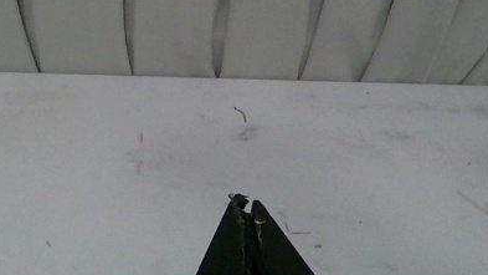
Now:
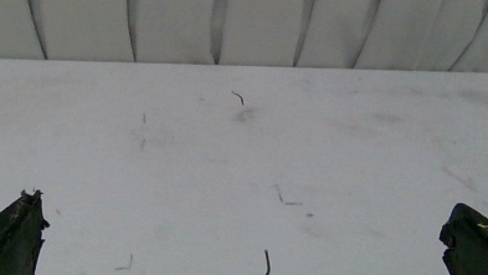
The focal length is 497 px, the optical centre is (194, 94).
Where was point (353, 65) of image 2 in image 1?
[360, 78]
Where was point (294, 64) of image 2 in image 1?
[299, 77]
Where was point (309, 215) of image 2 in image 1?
[317, 246]
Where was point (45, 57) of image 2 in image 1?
[38, 71]
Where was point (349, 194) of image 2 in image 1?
[359, 222]
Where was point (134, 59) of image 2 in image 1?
[131, 72]
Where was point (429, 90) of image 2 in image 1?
[440, 104]
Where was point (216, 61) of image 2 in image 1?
[217, 74]
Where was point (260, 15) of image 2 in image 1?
[263, 26]
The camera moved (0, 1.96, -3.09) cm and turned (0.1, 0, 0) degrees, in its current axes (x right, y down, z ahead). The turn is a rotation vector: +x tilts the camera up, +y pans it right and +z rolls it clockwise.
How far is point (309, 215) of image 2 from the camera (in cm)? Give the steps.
Same point in image 1: (317, 246)
Lens distortion: small
Corrected for the turn = (317, 246) rotated by (-0.1, 0, 0) degrees = (317, 247)
Shift in y = 247 - 215 = 32 px
Pixels from centre = 247 - 94 = 153 px
Depth = (focal length × move down - pixels from centre × move ahead) / shift = (497 × 1.96 - 153 × (-3.09)) / 32 = (974.12 - (-472.77)) / 32 = 1446.89 / 32 = 45.2 cm
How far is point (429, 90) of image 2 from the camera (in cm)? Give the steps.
Same point in image 1: (440, 104)
Lens distortion: small
Corrected for the turn = (440, 104) rotated by (-0.1, 0, 0) degrees = (440, 105)
Shift in y = 105 - 90 = 15 px
Pixels from centre = 105 - 94 = 11 px
Depth = (focal length × move down - pixels from centre × move ahead) / shift = (497 × 1.96 - 11 × (-3.09)) / 15 = (974.12 - (-33.99)) / 15 = 1008.11 / 15 = 67.2 cm
